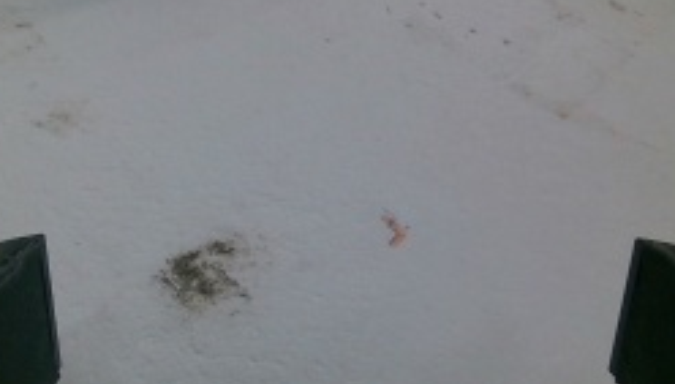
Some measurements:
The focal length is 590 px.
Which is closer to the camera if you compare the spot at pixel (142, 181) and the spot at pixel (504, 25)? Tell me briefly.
Pretty sure it's the spot at pixel (142, 181).

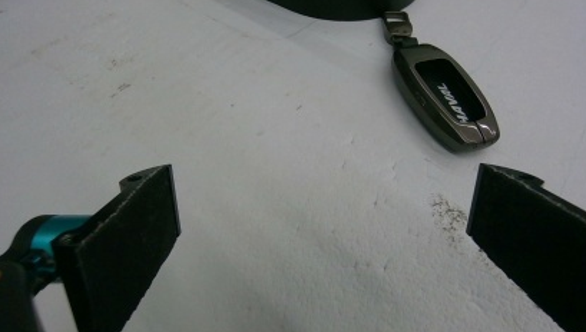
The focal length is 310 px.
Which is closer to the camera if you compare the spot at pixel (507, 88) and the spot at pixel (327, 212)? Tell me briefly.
Pretty sure it's the spot at pixel (327, 212).

